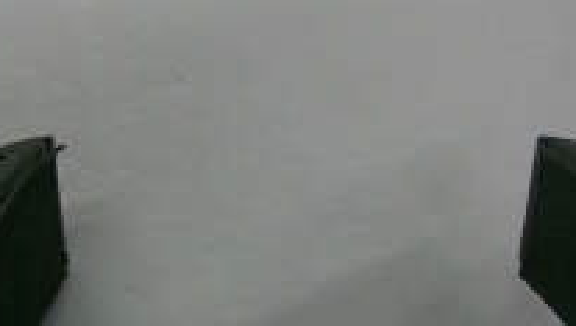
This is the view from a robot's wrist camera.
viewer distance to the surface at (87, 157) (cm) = 11.1
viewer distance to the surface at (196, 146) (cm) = 11.8
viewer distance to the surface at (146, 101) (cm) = 12.0
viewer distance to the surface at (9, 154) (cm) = 7.9
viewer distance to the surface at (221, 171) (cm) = 11.6
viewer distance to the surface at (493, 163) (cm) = 13.2
